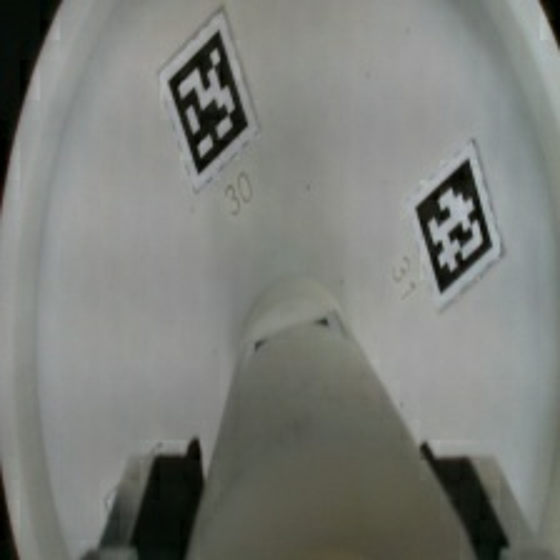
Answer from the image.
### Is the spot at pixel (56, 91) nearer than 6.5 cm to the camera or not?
nope

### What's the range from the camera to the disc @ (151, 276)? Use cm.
13.9 cm

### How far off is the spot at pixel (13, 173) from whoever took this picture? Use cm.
12.3 cm

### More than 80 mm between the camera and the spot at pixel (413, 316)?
yep

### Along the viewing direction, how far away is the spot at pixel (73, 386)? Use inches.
5.6 in

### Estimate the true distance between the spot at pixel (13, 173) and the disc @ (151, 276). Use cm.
4.4 cm

